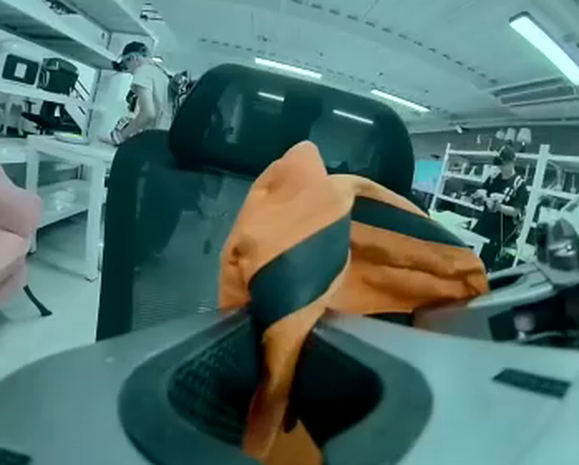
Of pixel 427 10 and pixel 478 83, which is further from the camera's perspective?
pixel 478 83

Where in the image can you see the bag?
(349, 246)

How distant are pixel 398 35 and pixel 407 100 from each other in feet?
4.25

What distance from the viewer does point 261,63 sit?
3402mm

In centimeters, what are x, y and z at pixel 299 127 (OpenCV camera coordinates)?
(1.7, -15.1, 33.9)

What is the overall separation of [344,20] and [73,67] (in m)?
2.90

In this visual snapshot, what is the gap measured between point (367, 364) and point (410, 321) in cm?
12.0

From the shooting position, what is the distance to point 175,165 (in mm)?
326

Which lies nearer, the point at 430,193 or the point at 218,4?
the point at 218,4

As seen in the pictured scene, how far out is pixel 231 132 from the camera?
1.026ft

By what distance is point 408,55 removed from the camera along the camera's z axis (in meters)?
2.58

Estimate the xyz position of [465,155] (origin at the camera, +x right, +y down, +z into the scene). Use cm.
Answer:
(287.1, -110.7, 353.6)

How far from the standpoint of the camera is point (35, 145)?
91.4 cm

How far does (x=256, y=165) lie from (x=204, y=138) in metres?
0.08

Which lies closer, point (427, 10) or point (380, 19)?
point (427, 10)

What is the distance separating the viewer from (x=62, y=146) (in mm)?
955

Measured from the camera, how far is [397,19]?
6.886 ft

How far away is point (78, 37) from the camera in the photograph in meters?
0.92
